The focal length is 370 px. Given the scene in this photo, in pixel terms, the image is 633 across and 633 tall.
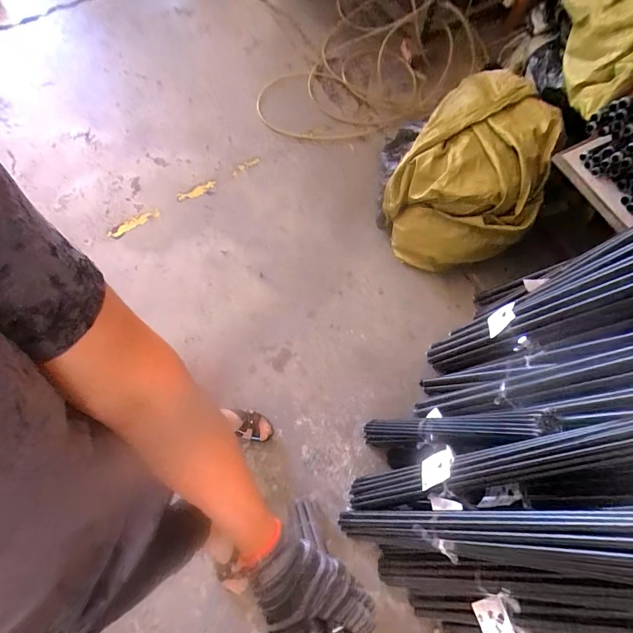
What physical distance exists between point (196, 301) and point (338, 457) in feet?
2.41

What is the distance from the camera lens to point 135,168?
4.805ft

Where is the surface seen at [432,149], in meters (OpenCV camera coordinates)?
(0.363, -0.519, 1.145)

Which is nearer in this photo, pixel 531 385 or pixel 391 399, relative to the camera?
pixel 531 385

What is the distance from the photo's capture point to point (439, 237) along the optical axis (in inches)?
49.63

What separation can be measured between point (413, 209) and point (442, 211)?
9.1 cm

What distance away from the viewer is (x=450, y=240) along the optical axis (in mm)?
1264

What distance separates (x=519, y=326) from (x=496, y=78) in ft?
2.85

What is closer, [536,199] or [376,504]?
[376,504]

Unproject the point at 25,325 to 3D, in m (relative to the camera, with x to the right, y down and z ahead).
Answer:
(-0.162, 0.005, 0.204)

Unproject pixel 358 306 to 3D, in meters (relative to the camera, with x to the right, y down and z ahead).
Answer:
(0.153, -0.037, 1.335)

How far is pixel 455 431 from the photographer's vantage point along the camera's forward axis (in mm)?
904

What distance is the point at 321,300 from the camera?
4.377 ft

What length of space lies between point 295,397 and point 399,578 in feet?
1.91

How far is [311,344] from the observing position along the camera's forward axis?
1295 millimetres

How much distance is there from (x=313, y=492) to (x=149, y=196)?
124.1 cm

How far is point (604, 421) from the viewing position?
635 mm

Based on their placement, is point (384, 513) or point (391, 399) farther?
point (391, 399)

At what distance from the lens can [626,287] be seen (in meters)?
0.69

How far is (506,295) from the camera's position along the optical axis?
1193 mm

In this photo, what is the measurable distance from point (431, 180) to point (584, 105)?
505 mm

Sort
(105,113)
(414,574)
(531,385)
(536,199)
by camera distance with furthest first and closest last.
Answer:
(105,113) > (536,199) > (414,574) > (531,385)

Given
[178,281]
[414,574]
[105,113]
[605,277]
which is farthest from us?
[105,113]
